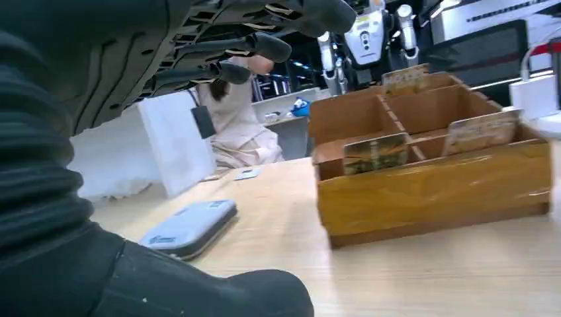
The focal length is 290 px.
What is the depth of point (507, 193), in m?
0.260
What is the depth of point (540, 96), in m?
0.462
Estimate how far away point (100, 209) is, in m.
0.700
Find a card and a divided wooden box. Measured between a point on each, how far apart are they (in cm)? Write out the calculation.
Card: pixel (378, 153), depth ≈ 25.5 cm
Divided wooden box: pixel (485, 185), depth ≈ 25.9 cm
Difference in the image plane ≈ 10.4 cm
Depth difference = 25.9 − 25.5 = 0.4 cm
Total distance = √(difference in the image plane² + depth difference²) = √(10.4² + 0.4²) = 10.4 cm
